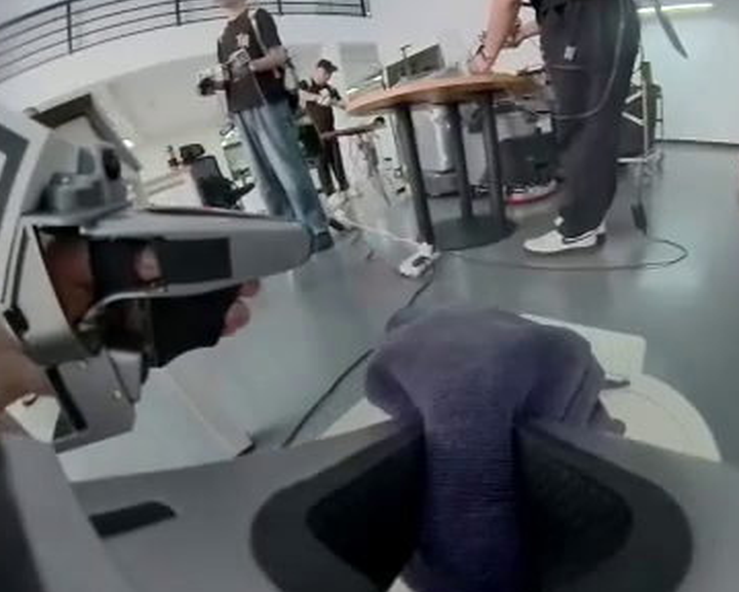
**For this image, determine the depth of the surface at (331, 17). (Unit: feet)**
13.5

**Tell me which of the surface at (271, 112) and the surface at (278, 395) is more distant from the lens.**
surface at (271, 112)

**What depth does the camera see the surface at (655, 35) at in feet?**
7.3

